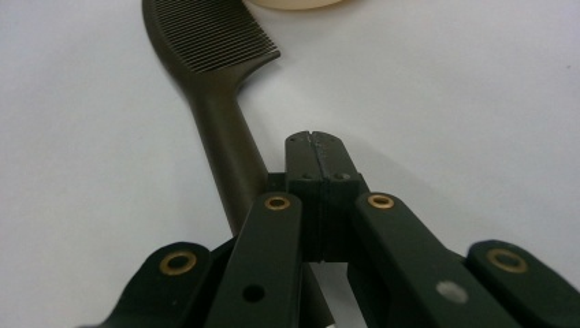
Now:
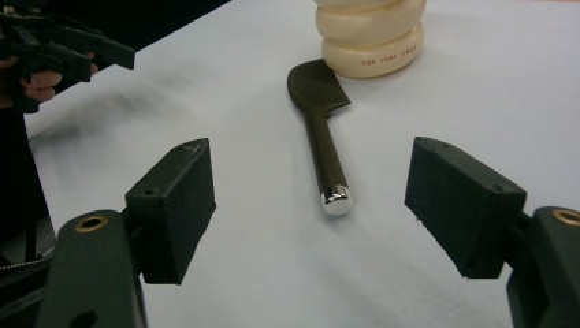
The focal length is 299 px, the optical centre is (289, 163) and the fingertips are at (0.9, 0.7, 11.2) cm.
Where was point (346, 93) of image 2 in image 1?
[271, 37]
